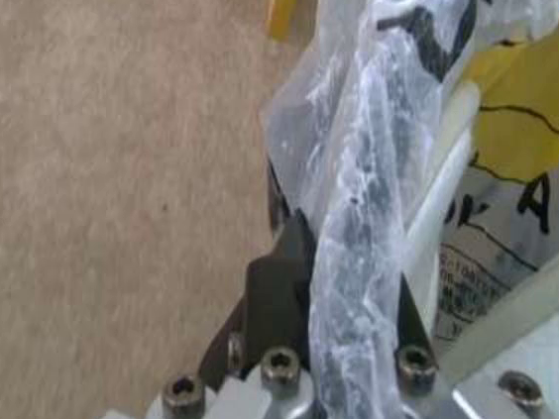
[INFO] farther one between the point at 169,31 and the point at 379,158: the point at 169,31
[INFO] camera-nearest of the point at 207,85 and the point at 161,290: the point at 161,290
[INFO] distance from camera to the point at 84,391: 0.378 m
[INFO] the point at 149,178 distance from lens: 0.490 m
